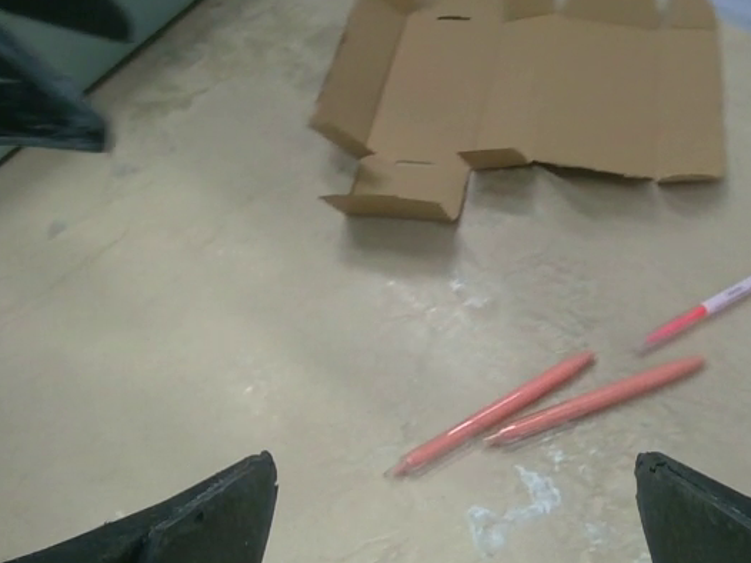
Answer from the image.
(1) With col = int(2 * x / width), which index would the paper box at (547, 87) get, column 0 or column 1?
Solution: column 1
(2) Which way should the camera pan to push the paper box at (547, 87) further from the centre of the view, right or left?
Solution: left
